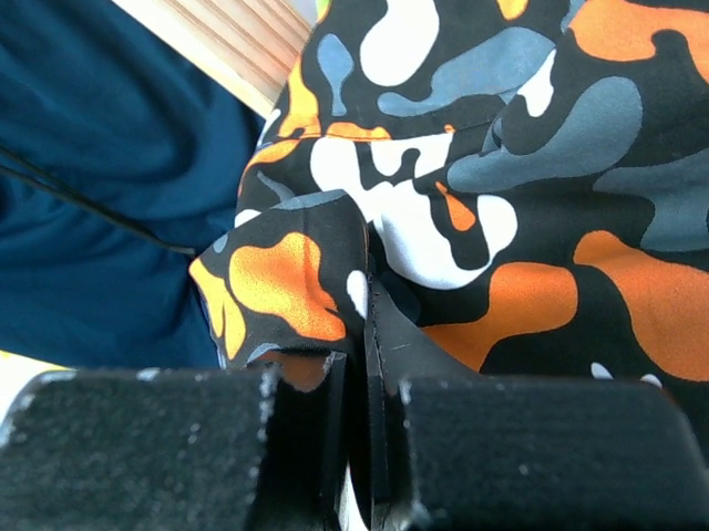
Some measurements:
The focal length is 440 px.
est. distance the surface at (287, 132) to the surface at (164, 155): 0.28 m
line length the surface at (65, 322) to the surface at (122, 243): 0.10 m
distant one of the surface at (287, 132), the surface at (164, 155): the surface at (164, 155)
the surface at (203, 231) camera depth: 0.48 m
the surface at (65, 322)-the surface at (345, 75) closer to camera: the surface at (345, 75)
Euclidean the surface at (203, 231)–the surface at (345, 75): 0.34 m
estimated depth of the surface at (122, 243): 0.45 m
